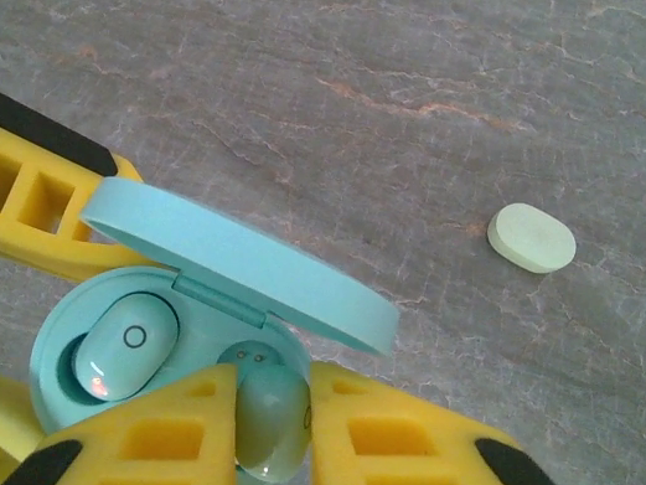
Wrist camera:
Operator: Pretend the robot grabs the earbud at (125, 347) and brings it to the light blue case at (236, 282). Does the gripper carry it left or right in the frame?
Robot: Right
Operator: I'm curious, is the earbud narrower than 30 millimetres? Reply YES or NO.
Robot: YES
